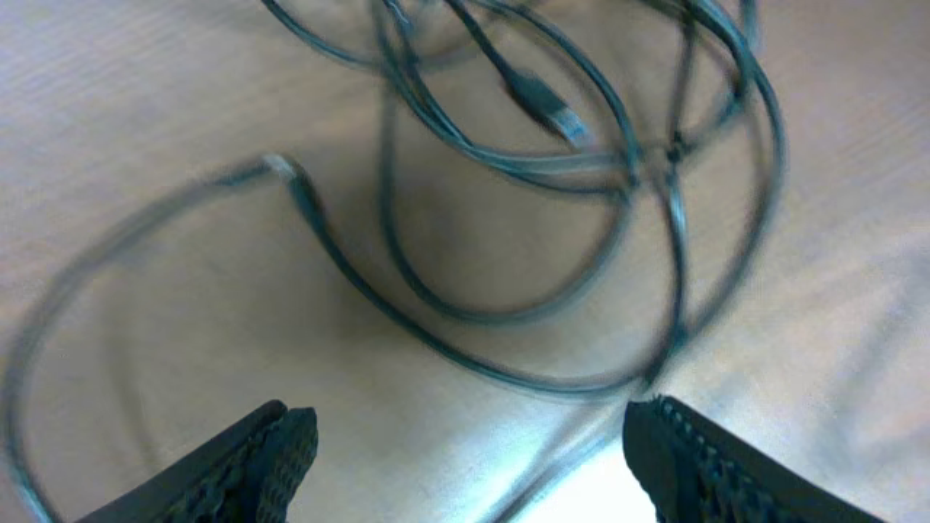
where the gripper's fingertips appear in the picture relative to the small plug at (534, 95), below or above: Below.
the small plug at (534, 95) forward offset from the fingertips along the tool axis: 6 inches.
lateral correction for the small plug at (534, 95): Right.
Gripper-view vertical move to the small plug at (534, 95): Up.
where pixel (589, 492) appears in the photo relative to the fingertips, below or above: Below.
